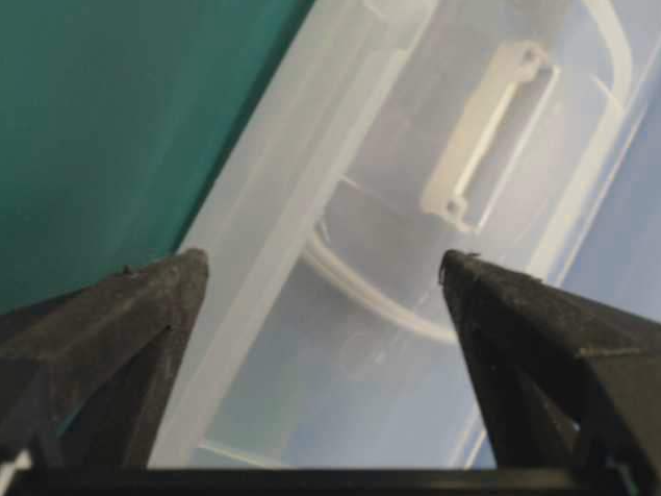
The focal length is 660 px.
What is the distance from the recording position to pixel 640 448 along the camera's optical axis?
82mm

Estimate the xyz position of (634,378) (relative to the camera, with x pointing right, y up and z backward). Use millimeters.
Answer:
(41, -18, -90)

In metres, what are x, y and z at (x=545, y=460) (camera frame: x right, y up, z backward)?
(0.040, -0.039, -0.122)

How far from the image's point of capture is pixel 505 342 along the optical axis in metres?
0.12

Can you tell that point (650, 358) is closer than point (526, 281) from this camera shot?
Yes

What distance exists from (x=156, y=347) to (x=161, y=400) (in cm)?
1.1

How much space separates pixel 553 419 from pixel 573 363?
0.04m

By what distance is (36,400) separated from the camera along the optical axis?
8.9 cm

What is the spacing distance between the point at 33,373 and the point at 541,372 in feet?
0.25

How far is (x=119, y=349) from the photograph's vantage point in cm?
11.4

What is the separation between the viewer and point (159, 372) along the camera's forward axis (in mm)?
138

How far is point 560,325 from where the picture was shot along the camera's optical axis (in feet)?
0.35

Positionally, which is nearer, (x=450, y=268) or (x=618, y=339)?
(x=618, y=339)

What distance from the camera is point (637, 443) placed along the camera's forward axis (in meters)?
0.08

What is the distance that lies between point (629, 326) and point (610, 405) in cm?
2.3

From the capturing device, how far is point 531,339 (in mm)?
110

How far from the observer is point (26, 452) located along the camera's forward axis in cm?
8.8

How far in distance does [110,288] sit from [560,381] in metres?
0.08

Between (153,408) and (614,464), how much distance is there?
3.41 inches

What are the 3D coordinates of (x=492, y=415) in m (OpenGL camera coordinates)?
(0.032, -0.033, -0.133)

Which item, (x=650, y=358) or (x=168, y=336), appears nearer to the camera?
(x=650, y=358)
